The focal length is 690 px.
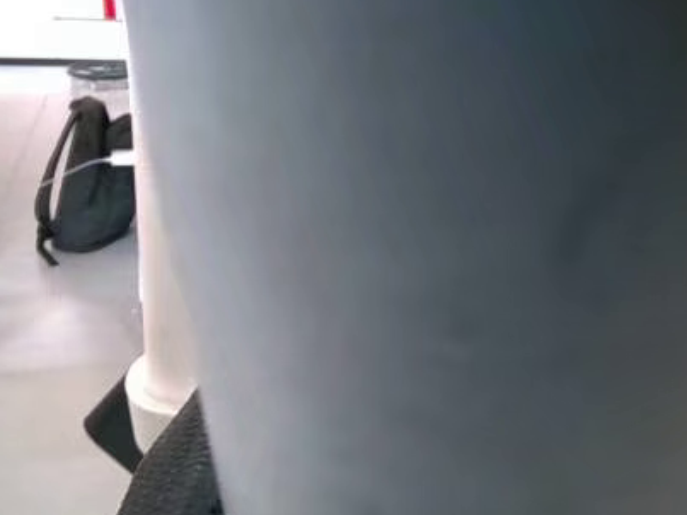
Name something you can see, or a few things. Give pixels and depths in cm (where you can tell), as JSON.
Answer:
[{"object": "backpack", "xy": [84, 190]}, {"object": "leg", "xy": [508, 224], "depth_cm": 4.6}]

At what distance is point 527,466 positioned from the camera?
53 mm

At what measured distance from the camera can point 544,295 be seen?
4.8cm

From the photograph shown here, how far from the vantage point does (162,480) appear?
72 millimetres

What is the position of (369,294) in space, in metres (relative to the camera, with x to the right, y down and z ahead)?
(0.002, 0.003, 0.052)

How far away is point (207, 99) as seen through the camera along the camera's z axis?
0.179 ft

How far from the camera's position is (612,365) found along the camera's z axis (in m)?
0.049

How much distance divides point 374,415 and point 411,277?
0.013 m

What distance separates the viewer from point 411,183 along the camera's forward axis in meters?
0.048

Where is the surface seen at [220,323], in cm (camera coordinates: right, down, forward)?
(-1.1, 0.6, 6.3)

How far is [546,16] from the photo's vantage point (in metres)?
0.041

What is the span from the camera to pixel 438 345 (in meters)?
0.051

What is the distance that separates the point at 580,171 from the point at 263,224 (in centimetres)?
2.5
